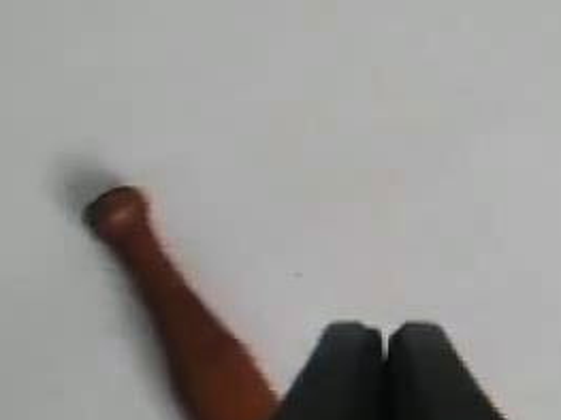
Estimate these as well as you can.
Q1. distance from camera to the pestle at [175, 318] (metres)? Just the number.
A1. 0.389

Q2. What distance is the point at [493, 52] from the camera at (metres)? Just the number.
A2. 0.432

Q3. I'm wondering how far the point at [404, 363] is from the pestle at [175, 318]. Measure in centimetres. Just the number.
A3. 29.0

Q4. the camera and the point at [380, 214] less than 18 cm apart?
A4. no

